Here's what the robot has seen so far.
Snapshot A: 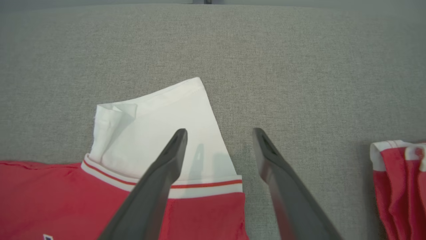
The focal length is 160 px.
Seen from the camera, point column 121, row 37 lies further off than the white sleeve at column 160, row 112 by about 34 millimeters.
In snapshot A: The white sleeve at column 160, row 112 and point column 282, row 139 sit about 141 millimeters from each other.
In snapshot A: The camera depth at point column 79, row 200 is 159 millimeters.
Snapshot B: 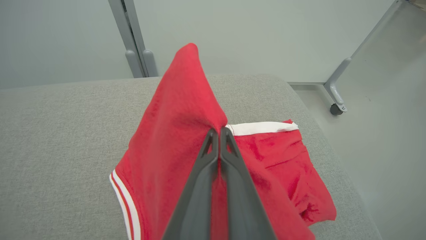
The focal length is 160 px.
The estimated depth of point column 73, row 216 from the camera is 214 millimeters.
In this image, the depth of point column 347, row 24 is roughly 684 millimeters.
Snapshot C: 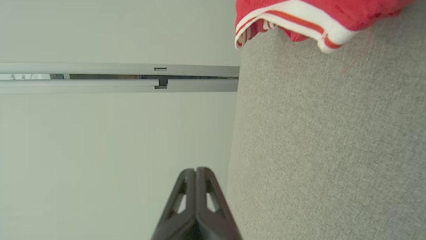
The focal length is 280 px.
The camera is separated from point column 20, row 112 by 788 millimeters.
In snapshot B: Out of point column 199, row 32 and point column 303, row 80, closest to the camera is point column 199, row 32.
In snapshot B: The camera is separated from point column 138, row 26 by 598 millimeters.
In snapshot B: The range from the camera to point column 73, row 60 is 650 millimeters.
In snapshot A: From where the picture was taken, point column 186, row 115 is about 185 millimeters away.
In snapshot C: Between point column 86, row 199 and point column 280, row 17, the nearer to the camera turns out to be point column 280, row 17.
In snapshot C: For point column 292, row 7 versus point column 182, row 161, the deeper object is point column 182, row 161.
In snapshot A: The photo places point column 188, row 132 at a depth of 180 millimeters.
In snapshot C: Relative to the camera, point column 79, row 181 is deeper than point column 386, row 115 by 719 millimeters.
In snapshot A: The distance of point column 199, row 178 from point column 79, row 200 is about 122 millimeters.
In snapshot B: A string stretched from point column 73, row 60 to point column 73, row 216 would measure 685 millimeters.
